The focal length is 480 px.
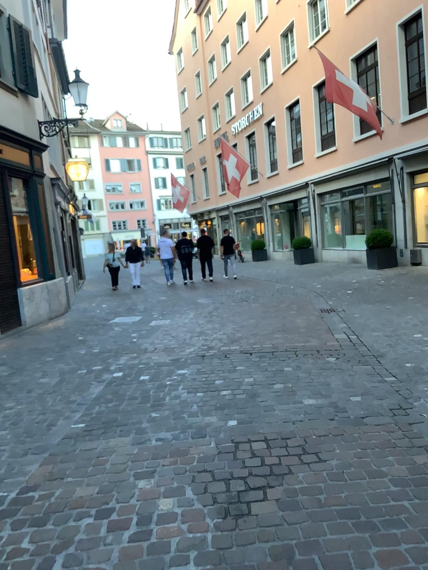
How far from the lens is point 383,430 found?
3039mm

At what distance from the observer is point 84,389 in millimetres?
4465

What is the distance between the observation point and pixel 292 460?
106 inches

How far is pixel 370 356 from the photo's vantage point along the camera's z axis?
4742mm

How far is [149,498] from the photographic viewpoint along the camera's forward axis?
7.97 feet

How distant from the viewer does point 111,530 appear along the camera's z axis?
2.20 m

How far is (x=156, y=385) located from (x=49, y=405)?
0.94 metres

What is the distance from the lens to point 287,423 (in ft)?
10.7

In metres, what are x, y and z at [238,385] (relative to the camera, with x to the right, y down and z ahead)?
(0.22, 0.93, 4.19)

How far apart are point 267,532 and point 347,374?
2.42 meters

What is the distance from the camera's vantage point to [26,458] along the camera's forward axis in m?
3.11

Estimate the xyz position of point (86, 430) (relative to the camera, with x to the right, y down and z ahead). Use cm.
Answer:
(-92, 110, 348)

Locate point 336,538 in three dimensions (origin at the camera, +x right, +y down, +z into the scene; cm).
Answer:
(51, 108, 199)

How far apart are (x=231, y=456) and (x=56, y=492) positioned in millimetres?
998

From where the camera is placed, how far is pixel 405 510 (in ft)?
7.11
